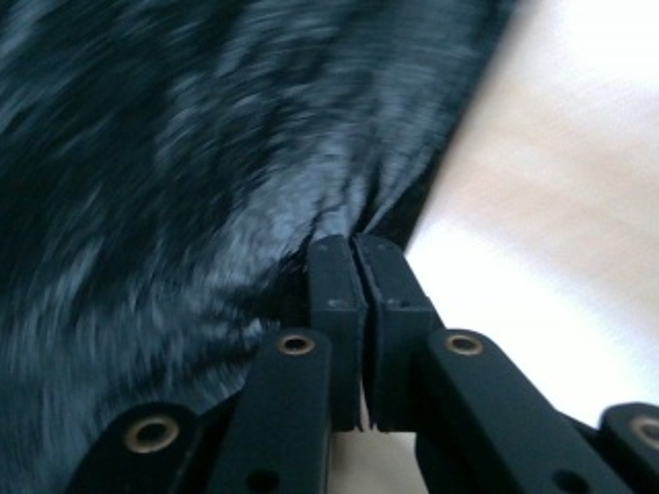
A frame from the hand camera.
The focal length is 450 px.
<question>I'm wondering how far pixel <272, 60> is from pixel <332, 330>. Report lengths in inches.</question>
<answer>Straight line: 3.8 in.</answer>
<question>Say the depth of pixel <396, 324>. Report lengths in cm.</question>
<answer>7.9 cm from the camera.</answer>
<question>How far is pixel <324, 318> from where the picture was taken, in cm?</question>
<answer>That's 8.1 cm.</answer>
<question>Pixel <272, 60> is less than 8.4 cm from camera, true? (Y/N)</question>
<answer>N</answer>
